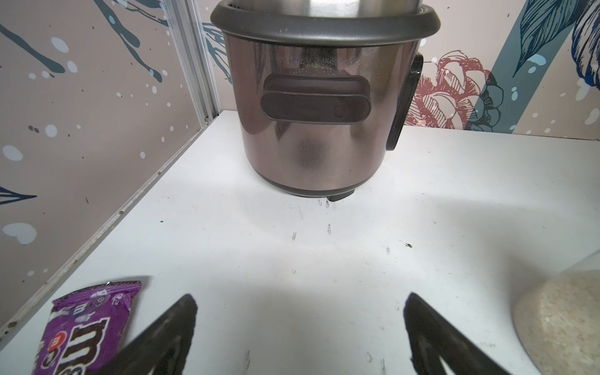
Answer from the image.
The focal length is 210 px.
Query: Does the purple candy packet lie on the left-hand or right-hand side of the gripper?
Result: Left
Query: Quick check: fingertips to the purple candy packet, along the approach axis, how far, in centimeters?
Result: 3.0 cm
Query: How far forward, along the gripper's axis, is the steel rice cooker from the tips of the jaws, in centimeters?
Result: 8.9 cm
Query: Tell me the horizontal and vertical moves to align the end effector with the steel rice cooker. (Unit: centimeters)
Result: 0.9 cm to the right, then 6.6 cm up
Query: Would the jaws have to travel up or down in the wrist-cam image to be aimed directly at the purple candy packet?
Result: Down
